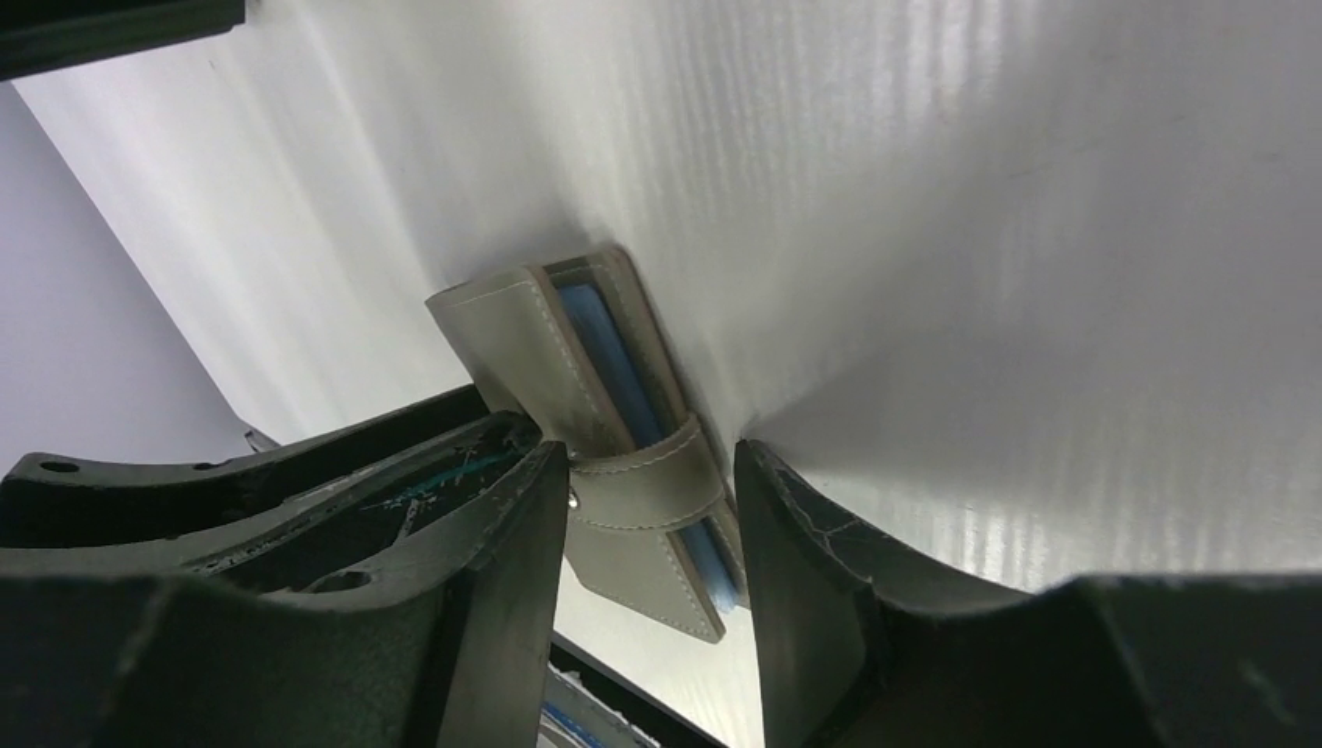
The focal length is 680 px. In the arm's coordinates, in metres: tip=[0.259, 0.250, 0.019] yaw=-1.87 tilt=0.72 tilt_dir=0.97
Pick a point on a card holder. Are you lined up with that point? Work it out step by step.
Card holder: at (562, 370)
Where the gripper would land if lowered vertically: (650, 452)
Error right in the image ≈ -0.024 m
Error up in the image ≈ 0.013 m
Image right, in the arm's axes = (cos(yaw), sin(yaw)) = (cos(-1.87), sin(-1.87)) = (-0.295, -0.956)
Image up, in the arm's axes = (-sin(yaw), cos(yaw)) = (0.956, -0.295)
Move = error right · image right + error up · image up = -0.024 · (-0.295, -0.956) + 0.013 · (0.956, -0.295) = (0.020, 0.019) m
Goal = tip + move = (0.259, 0.250) + (0.020, 0.019) = (0.279, 0.269) m
Length of the move = √(0.020² + 0.019²) = 0.028 m
Lined up (within 0.02 m)? 0.028 ≥ 0.02, so no
